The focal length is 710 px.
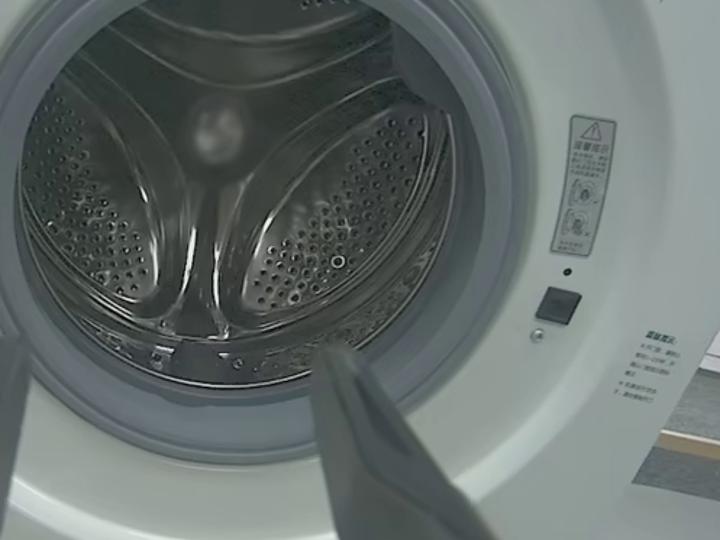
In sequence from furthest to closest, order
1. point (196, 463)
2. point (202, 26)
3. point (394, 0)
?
point (202, 26) > point (196, 463) > point (394, 0)

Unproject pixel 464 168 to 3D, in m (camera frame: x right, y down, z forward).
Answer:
(0.058, -0.059, 0.449)

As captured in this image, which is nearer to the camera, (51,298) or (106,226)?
(51,298)

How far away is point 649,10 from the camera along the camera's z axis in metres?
0.411

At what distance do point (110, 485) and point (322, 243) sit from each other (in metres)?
0.384

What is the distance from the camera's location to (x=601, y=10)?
41.6 centimetres

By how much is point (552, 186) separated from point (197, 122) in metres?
0.389

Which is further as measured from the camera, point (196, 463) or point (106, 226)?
point (106, 226)

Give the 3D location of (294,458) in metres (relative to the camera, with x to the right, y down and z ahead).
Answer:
(-0.045, 0.129, 0.493)

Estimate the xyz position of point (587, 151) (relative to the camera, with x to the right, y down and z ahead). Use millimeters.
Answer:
(125, -67, 449)

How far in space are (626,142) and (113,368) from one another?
1.124 feet

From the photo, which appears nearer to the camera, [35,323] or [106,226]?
[35,323]

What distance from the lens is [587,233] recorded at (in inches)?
18.46

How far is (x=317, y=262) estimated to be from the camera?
0.796 metres

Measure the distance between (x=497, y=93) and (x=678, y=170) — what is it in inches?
4.40

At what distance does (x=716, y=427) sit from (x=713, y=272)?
1075 millimetres

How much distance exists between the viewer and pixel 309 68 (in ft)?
2.323

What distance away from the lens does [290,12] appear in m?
0.684

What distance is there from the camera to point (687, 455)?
4.546 feet

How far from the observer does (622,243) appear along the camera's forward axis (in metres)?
0.472

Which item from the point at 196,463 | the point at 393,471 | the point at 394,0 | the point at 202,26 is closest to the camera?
the point at 393,471

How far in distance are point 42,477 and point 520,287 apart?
0.337 meters

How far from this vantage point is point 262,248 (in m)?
0.781
